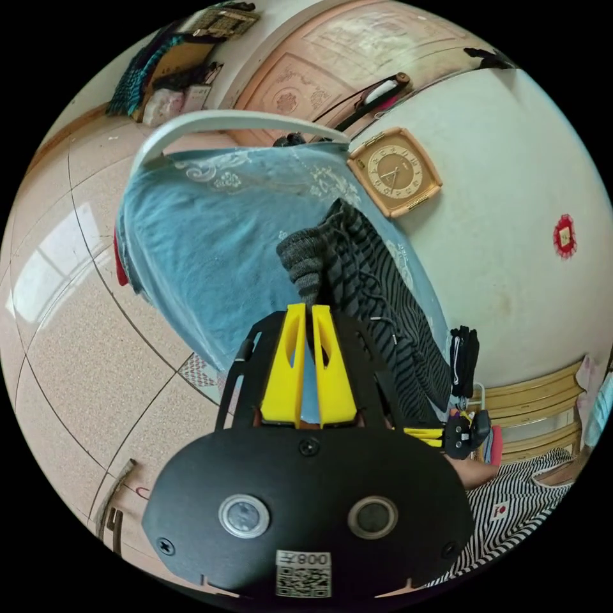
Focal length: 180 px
The real-world distance between the surface at (x=424, y=288) and the surface at (x=202, y=185) is approximately 43 inches.
The surface at (x=380, y=265) and the surface at (x=354, y=244) are 7 inches apart.
The range from the camera to the surface at (x=454, y=397) is 36 inches.
From the viewpoint of this photo, the surface at (x=202, y=185) is 9 inches away.
